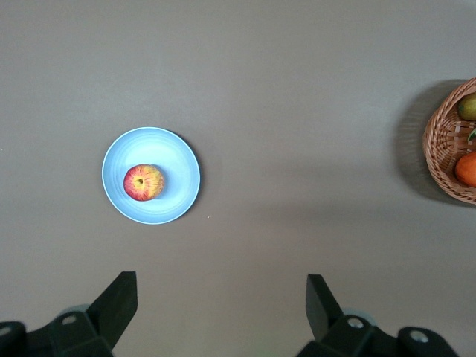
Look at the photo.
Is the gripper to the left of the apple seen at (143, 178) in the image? No
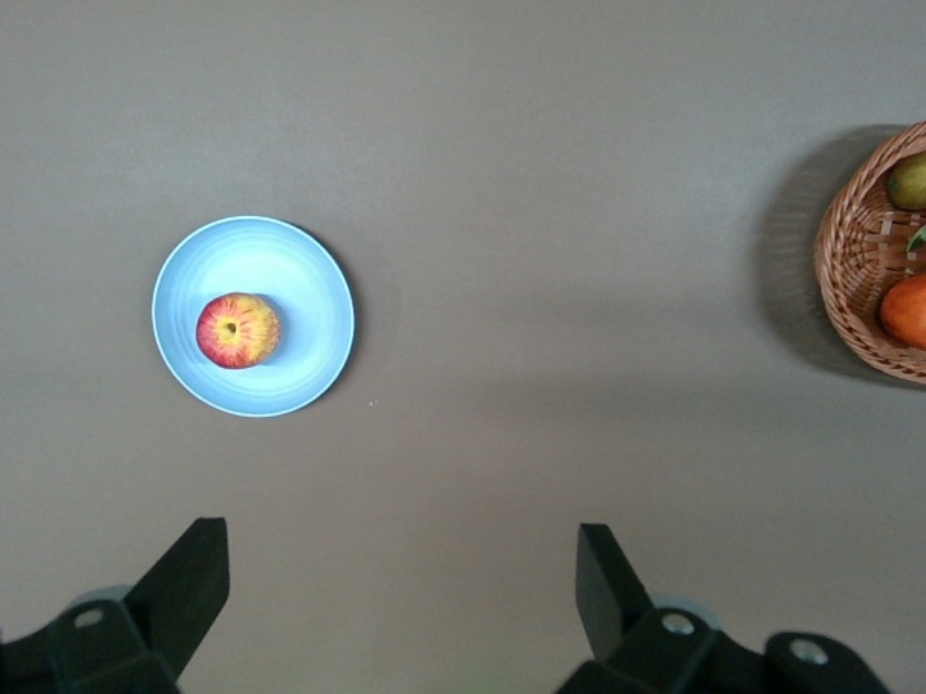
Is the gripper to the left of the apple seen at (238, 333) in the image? No
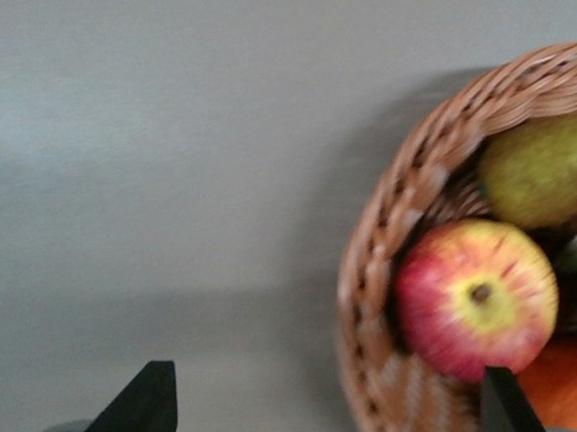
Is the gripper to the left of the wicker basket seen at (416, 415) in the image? Yes
